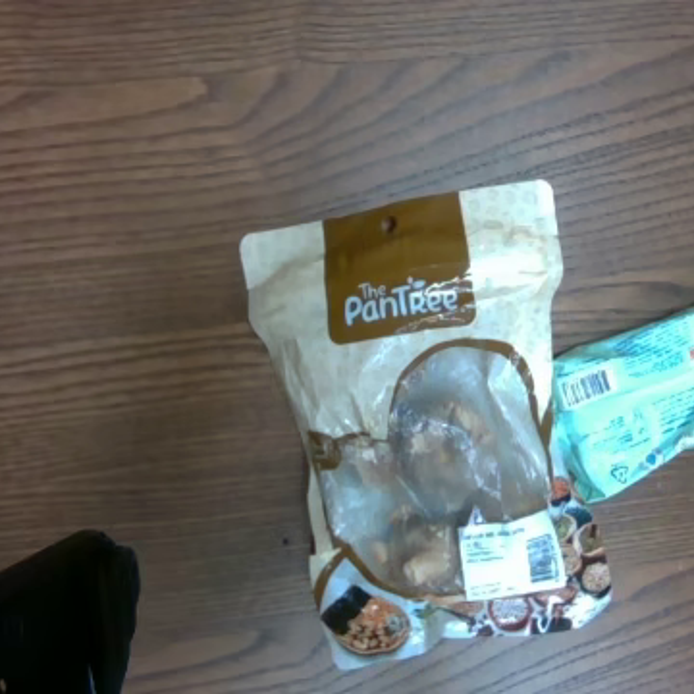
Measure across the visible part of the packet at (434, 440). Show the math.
Physical size ~ 21.4 cm
Endpoints: (391, 205), (470, 636)
Size in the image = sqrt((470 - 391)**2 + (636 - 205)**2) = 438 px
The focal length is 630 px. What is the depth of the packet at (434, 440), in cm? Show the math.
Distance from the camera = focal length * physical size / size in the image = 630 * 21.4 / 438 = 30.8 cm
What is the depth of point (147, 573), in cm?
32.1
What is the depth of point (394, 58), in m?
0.316
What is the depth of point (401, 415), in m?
0.297
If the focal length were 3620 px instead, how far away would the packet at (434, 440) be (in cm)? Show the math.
Distance from the camera = focal length * physical size / size in the image = 3620 * 21.4 / 438 = 176.9 cm
